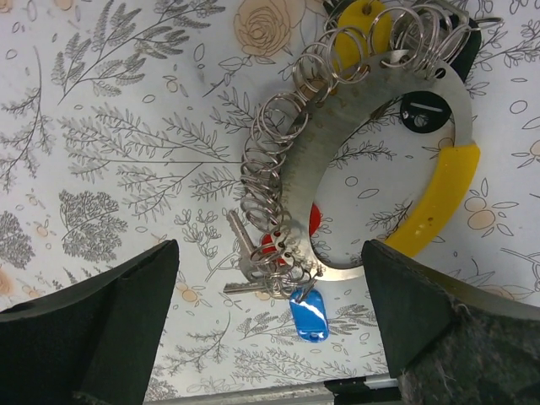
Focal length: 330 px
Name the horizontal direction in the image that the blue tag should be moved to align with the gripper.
left
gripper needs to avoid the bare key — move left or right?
right
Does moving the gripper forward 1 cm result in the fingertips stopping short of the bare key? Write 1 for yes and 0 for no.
1
